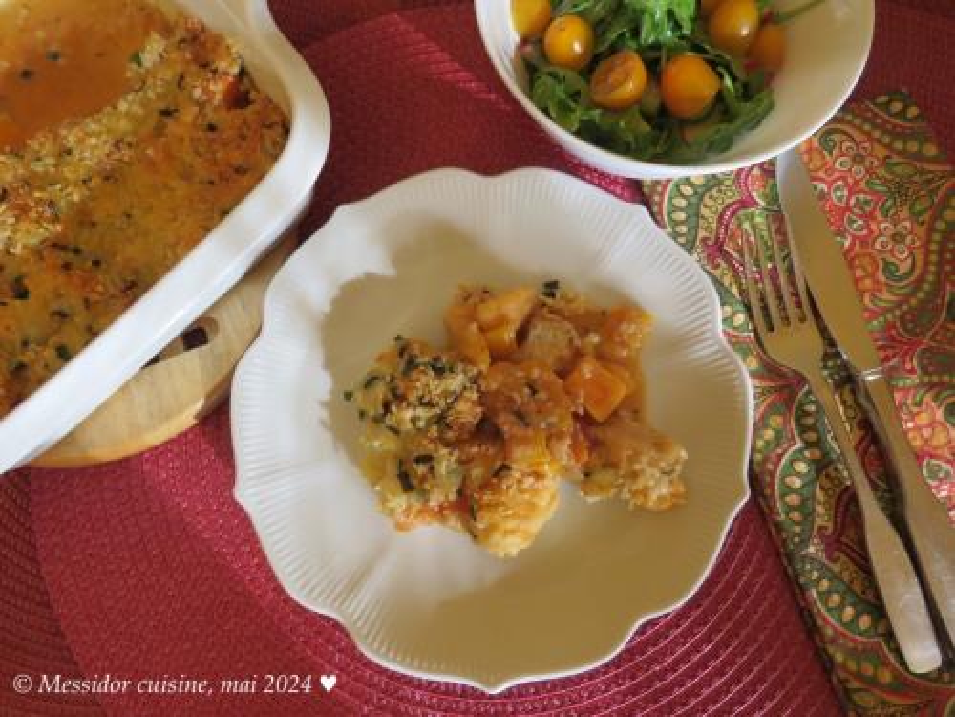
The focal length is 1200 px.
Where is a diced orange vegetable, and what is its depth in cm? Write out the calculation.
Location: (594, 389)
Edge pixels: (575, 368), (614, 410)
Span in pixels = √((614 - 575)² + (410 - 368)²) = 57 px
Actual span ≈ 2.4 cm
Distance = focal length × actual span / span in pixels = 1200 × 2.4 / 57 = 50.5 cm
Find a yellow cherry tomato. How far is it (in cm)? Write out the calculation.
Location: (688, 86)
Edge pixels: (684, 117), (692, 56)
Span in pixels = √((692 - 684)² + (117 - 56)²) = 62 px
Actual span ≈ 2.6 cm
Distance = focal length × actual span / span in pixels = 1200 × 2.6 / 62 = 50.3 cm
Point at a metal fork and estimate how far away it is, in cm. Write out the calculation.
Location: (808, 362)
Edge pixels: (751, 228), (931, 668)
Span in pixels = √((931 - 751)² + (668 - 228)²) = 475 px
Actual span ≈ 19.8 cm
Distance = focal length × actual span / span in pixels = 1200 × 19.8 / 475 = 50.0 cm
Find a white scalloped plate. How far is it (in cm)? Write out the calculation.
Location: (438, 564)
Edge pixels: (430, 174), (530, 679)
Span in pixels = √((530 - 430)² + (679 - 174)²) = 515 px
Actual span ≈ 22.0 cm
Distance = focal length × actual span / span in pixels = 1200 × 22.0 / 515 = 51.3 cm
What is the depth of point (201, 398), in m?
0.512
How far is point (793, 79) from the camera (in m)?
0.520
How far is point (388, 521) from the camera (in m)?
0.509
